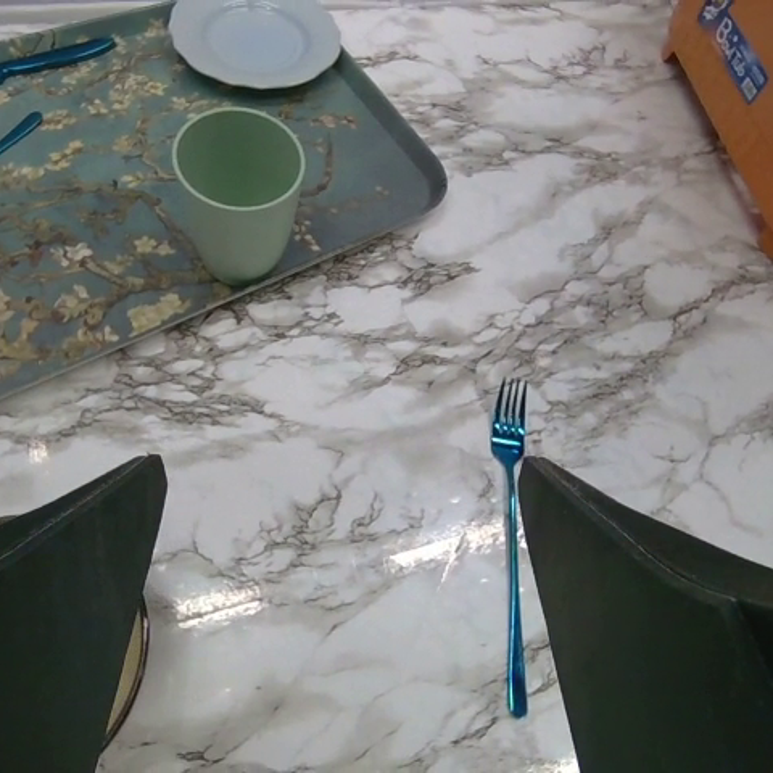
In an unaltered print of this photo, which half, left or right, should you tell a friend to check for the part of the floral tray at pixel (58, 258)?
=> left
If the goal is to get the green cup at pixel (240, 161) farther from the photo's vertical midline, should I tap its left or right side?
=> right
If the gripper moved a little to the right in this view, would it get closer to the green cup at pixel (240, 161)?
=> no
